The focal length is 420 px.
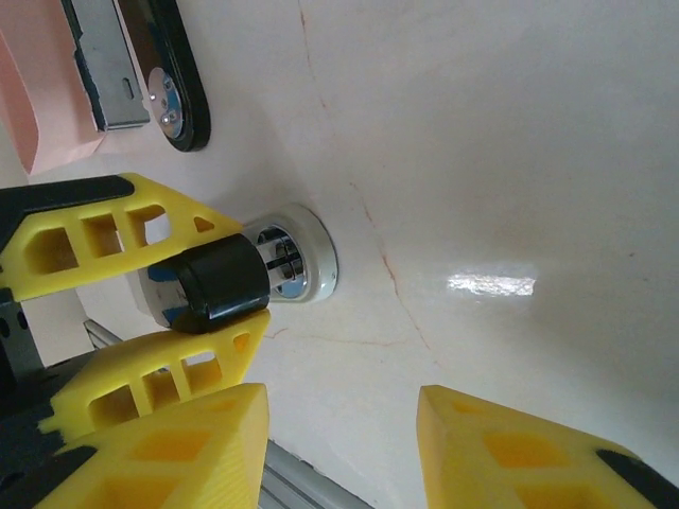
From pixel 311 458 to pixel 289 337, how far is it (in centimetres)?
7.8

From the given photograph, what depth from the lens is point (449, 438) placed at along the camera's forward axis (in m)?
0.07

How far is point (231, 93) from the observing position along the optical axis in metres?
0.15

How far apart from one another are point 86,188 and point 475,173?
96 millimetres

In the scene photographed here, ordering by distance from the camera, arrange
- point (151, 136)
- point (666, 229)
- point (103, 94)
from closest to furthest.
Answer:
point (666, 229) < point (103, 94) < point (151, 136)

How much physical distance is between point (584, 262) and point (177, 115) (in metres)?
0.15

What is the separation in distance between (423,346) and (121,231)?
0.300ft

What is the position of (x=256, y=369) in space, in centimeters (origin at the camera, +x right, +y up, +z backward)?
(-4.5, -6.4, -23.2)

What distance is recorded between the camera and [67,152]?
25.9 centimetres

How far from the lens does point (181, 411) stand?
0.247 ft

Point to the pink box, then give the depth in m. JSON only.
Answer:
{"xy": [37, 95], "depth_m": 0.201}

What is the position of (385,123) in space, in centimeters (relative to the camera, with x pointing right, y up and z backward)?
(1.2, 3.4, -10.7)

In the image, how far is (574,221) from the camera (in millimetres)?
82

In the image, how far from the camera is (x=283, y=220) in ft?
0.47

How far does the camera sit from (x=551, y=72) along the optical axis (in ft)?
0.25

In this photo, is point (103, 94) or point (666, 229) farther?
point (103, 94)

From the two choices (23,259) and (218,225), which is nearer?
(23,259)

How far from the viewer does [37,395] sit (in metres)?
0.11
